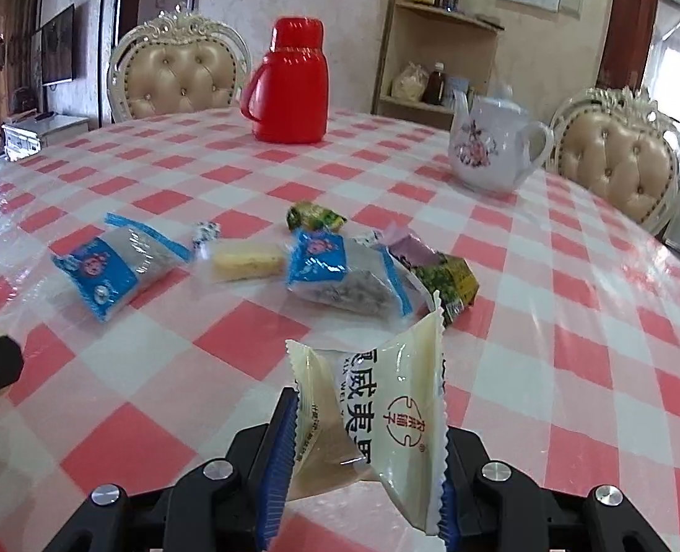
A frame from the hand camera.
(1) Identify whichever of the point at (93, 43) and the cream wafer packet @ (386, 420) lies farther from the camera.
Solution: point at (93, 43)
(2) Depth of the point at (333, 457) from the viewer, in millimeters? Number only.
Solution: 99
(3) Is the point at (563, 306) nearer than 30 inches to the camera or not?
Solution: yes
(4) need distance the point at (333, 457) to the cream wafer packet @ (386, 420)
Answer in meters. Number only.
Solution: 0.024
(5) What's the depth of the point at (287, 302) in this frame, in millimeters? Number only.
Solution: 267
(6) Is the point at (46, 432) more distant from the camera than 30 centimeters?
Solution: no
